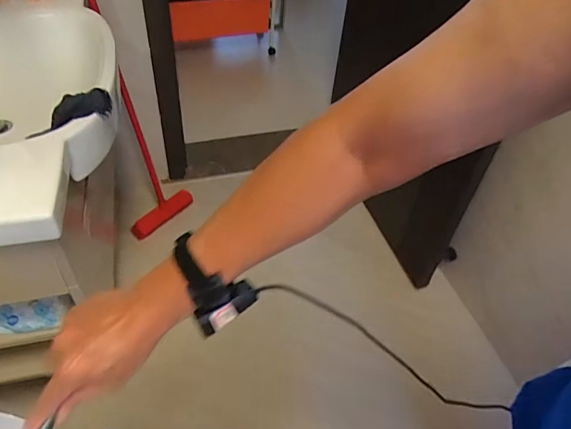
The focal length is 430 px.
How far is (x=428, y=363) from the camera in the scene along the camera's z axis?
134.3cm

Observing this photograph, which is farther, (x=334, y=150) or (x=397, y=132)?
(x=334, y=150)

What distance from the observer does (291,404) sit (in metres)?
1.178

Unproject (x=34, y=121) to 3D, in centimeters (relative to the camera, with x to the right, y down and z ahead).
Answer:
(-66.6, -24.6, 106.8)

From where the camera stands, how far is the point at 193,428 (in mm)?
1140

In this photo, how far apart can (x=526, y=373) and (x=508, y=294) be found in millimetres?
214

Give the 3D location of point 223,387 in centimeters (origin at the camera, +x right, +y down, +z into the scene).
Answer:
(-16.7, 44.6, 117.0)

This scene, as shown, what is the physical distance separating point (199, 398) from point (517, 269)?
35.77 inches

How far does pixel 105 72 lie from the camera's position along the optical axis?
1.083m

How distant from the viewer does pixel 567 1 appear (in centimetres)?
23.3

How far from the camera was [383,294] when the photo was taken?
144.5cm

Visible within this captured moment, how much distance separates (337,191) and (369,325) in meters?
1.104

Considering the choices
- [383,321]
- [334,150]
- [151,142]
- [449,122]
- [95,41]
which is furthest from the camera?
[151,142]

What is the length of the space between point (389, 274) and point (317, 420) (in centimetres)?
50.6

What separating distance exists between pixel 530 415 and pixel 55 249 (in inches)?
31.46

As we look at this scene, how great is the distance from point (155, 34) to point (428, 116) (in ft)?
4.085

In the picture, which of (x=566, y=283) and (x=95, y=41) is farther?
(x=566, y=283)

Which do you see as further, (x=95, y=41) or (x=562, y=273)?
(x=562, y=273)

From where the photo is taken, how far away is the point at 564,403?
27.43 inches

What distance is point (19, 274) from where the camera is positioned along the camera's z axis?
683 mm

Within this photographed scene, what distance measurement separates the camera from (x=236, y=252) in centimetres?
40.2

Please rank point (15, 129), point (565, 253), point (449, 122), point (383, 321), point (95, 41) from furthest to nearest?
point (383, 321) → point (565, 253) → point (95, 41) → point (15, 129) → point (449, 122)

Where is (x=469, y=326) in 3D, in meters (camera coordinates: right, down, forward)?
(0.540, 0.324, 1.393)
